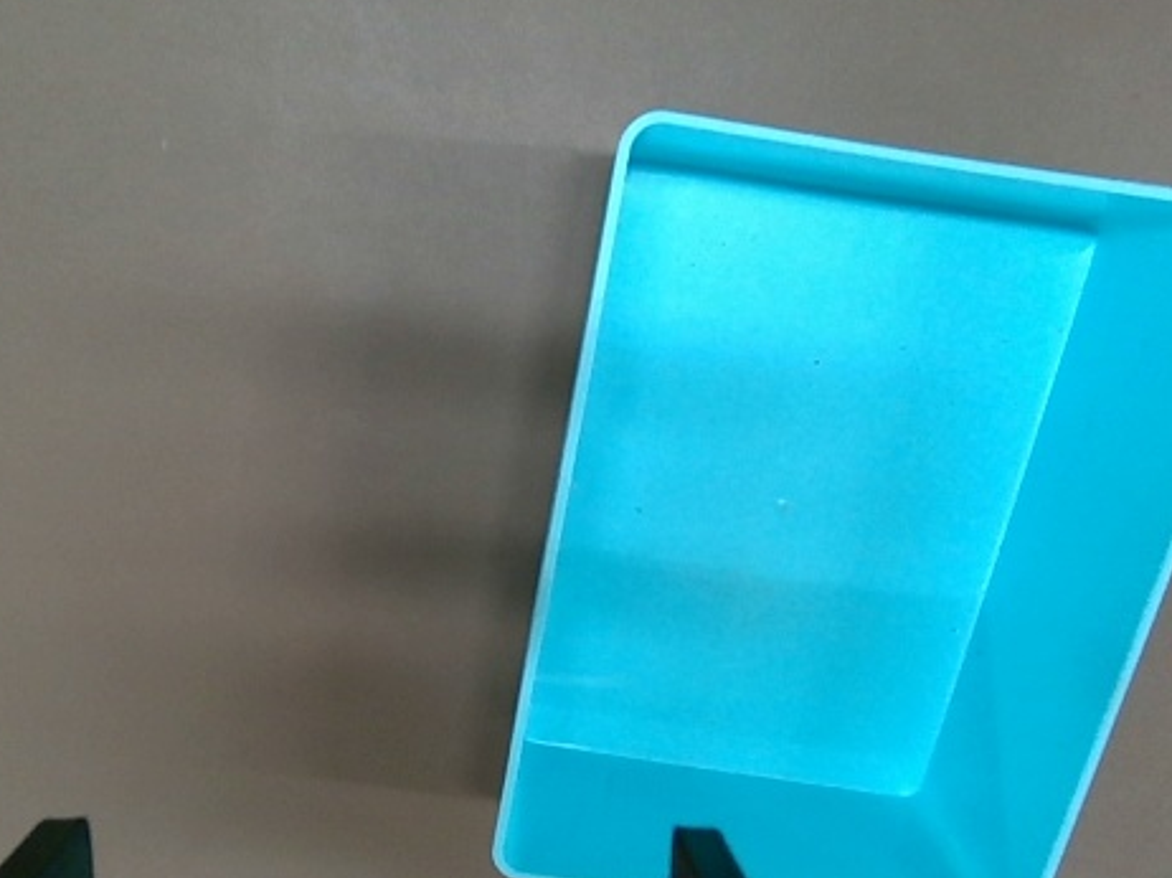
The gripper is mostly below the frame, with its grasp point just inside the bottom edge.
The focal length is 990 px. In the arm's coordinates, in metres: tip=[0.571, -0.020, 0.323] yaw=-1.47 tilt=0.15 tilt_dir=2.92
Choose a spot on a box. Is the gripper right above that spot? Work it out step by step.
Box: pixel (830, 569)
Going straight down, the gripper lands at: (459, 444)
Error right in the picture ≈ 0.183 m
Error up in the picture ≈ -0.062 m
Picture right, in the arm's axes = (cos(yaw), sin(yaw)) = (cos(-1.47), sin(-1.47)) = (0.101, -0.995)
Picture up, in the arm's axes = (-sin(yaw), cos(yaw)) = (0.995, 0.101)
Move = error right × picture right + error up × picture up = 0.183 × (0.101, -0.995) + (-0.062) × (0.995, 0.101) = (-0.043, -0.188) m
Target = tip + move = (0.571, -0.020) + (-0.043, -0.188) = (0.528, -0.208) m
Distance to move = √((-0.043)² + (-0.188)²) = 0.193 m
Lined up (within 0.02 m)? 0.193 ≥ 0.02, so no
